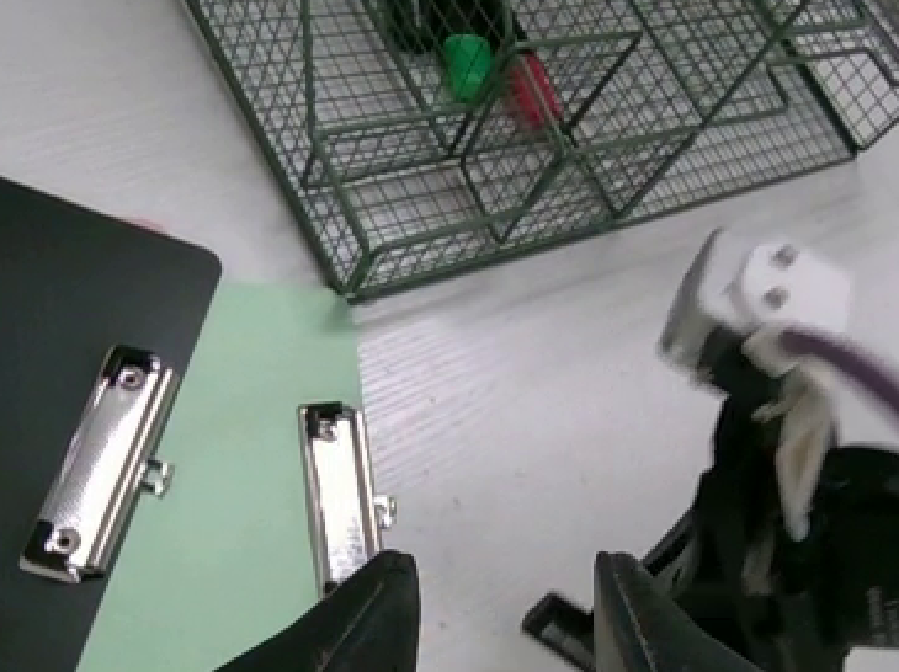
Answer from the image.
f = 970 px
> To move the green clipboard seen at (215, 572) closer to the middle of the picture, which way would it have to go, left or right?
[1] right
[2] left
1
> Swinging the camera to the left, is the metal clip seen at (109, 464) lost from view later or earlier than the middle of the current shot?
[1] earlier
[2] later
2
